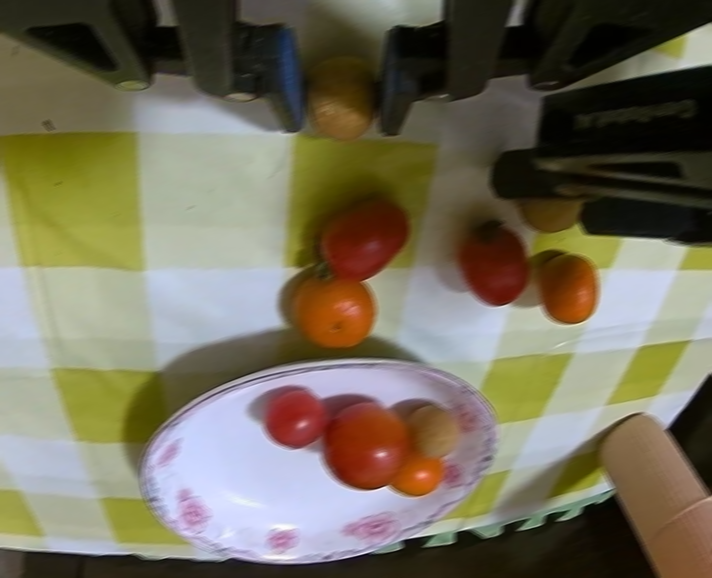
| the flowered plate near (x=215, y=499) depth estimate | 10 inches. |
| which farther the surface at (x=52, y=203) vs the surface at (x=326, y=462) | The surface at (x=326, y=462). |
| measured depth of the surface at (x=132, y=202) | 7 inches. |
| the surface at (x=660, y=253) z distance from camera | 10 inches. |
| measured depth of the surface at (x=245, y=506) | 11 inches. |
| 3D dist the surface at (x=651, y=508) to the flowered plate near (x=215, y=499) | 11 inches. |
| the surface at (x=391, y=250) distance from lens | 7 inches. |
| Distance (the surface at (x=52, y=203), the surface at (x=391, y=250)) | 5 inches. |
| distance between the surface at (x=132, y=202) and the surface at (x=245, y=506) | 8 inches. |
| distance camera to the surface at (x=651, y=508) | 11 inches. |
